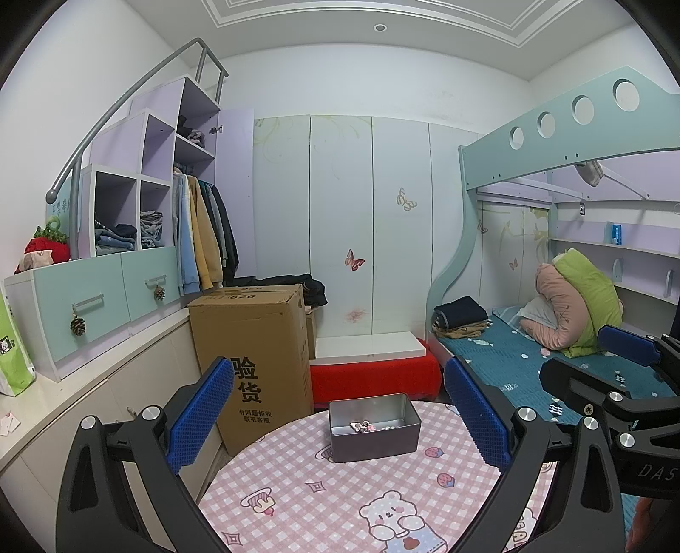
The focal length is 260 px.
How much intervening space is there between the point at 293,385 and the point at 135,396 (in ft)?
2.049

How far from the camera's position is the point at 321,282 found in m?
1.539

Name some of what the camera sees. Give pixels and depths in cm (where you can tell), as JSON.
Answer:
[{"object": "grey metal tin", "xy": [373, 427]}, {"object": "white board", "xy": [369, 347], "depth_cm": 153.1}, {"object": "pink checked cloth", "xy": [323, 497], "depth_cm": 28.7}, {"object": "tall cardboard box", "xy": [255, 361], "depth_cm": 97.0}]

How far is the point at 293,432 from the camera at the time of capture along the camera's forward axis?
435 mm

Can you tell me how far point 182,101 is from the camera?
3.384 feet

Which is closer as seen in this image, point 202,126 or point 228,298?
point 228,298

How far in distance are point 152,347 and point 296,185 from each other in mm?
1244

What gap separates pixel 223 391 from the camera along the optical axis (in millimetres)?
95

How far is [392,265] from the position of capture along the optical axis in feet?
5.501

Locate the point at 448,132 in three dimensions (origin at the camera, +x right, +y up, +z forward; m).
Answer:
(0.751, 1.075, 1.514)

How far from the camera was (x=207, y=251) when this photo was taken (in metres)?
1.128

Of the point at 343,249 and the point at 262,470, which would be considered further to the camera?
the point at 343,249

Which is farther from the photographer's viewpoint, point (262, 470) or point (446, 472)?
point (262, 470)

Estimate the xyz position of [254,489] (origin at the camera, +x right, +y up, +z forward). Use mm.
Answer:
(-132, -308, 292)

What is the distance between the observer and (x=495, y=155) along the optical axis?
1.141 meters

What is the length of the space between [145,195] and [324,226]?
1065mm

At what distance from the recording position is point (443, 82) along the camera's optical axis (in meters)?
1.442

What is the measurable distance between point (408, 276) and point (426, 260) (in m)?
0.169
